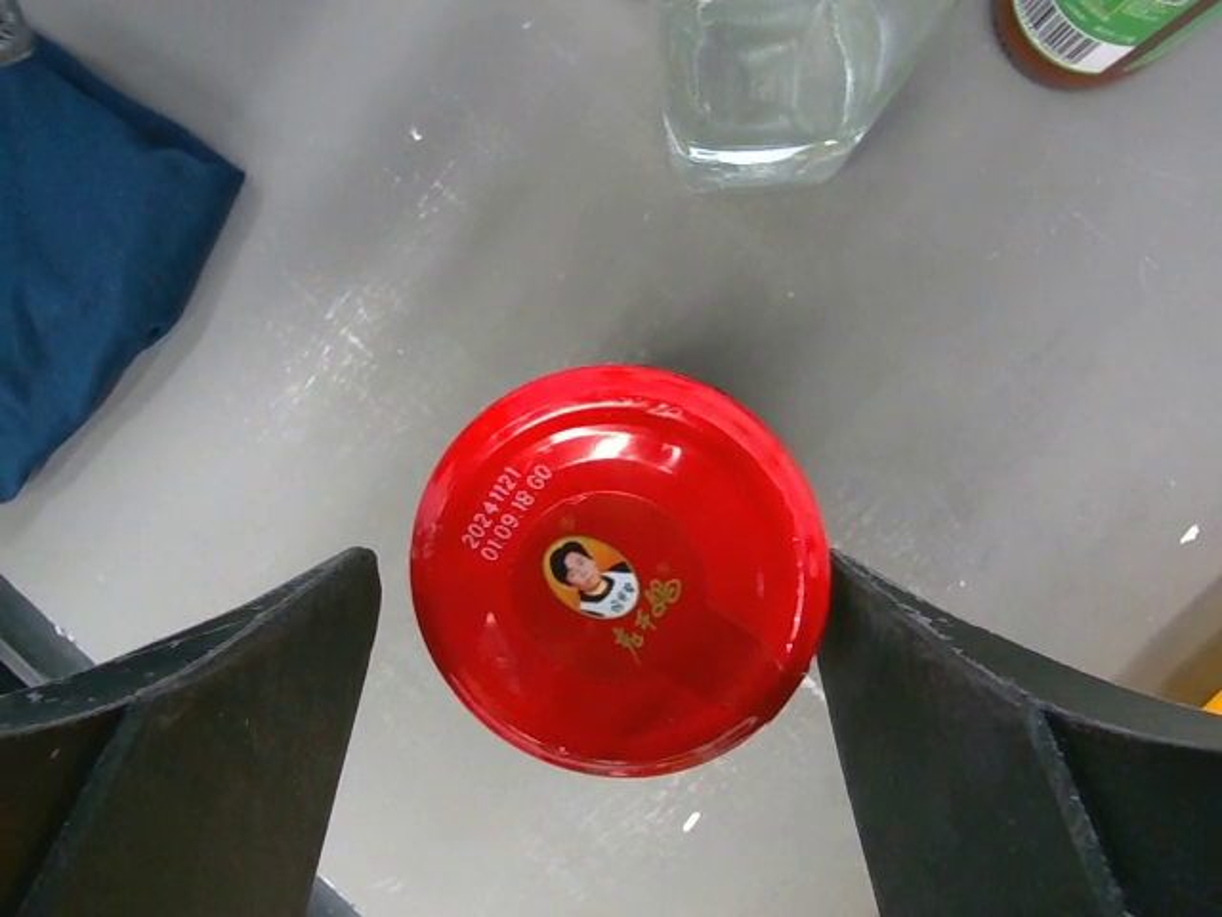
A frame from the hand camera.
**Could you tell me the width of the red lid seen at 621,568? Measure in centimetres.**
That'd be about 6 centimetres.

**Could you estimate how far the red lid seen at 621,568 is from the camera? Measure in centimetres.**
11 centimetres.

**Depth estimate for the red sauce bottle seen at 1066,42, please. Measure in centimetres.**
I'd estimate 20 centimetres.

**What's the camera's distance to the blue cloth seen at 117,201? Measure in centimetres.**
That's 23 centimetres.

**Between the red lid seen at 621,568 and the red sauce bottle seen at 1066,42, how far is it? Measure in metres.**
Roughly 0.19 metres in a straight line.

